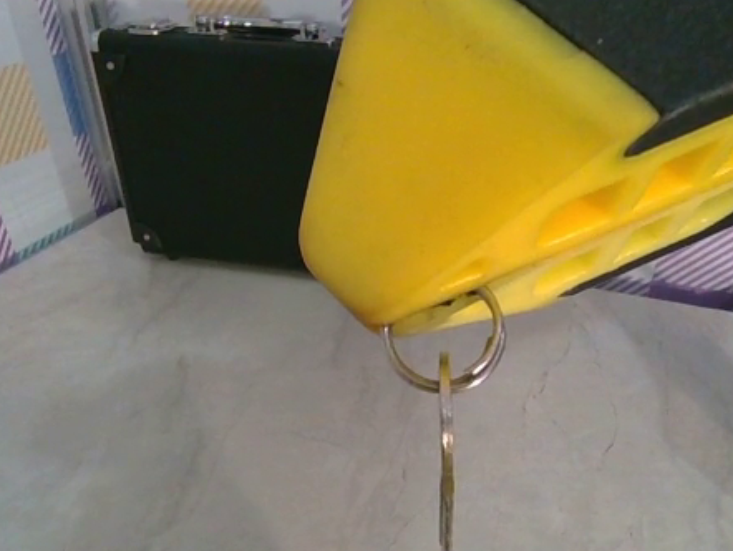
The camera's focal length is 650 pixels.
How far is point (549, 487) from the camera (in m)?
0.425
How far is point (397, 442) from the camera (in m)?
0.455
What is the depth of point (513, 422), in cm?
47.6
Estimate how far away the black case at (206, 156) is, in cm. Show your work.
Physical span ≈ 21.6 cm
Opposite edges: (197, 258), (219, 22)
Span in pixels = sqrt((219 - 197)^2 + (258 - 22)^2) = 237 px
Distance = focal length * physical span / span in pixels = 650 * 21.6 / 237 = 59.2 cm
